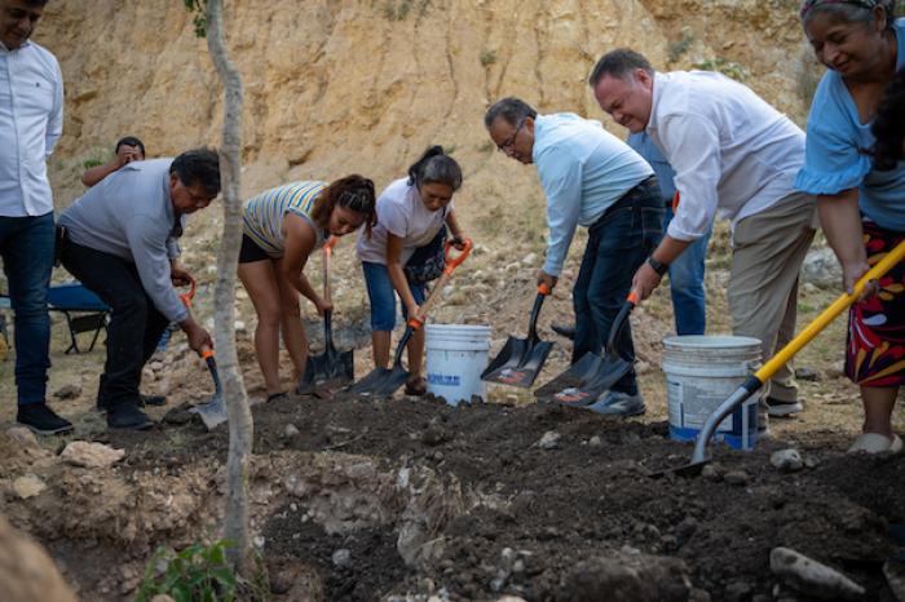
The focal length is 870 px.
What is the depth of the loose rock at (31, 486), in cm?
331.6
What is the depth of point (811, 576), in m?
2.154
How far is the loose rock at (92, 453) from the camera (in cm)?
360.9
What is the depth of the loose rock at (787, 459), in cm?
279.5
